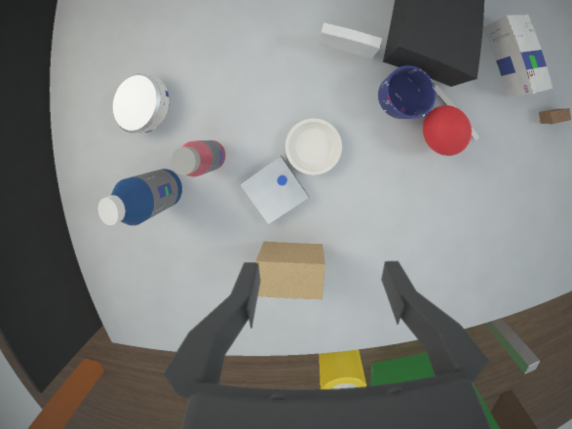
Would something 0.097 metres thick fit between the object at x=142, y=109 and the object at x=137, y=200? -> no
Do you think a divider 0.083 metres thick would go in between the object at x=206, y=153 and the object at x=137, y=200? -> no
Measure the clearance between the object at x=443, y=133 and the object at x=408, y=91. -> 0.005 metres
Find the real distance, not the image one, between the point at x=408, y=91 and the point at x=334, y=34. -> 0.125 metres
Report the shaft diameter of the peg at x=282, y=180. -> 0.013 metres
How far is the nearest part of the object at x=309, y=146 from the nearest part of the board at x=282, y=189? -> 0.005 metres
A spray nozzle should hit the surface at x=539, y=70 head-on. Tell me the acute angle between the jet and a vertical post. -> 0°
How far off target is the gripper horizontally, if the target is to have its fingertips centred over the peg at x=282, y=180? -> 0.042 metres
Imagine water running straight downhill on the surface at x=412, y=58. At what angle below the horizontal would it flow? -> 90°
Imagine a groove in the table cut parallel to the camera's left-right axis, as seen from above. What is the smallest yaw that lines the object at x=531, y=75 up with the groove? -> 69°
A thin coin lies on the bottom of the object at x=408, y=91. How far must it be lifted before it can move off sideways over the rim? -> 0.039 metres
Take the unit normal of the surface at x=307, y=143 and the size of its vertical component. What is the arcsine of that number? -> 90°
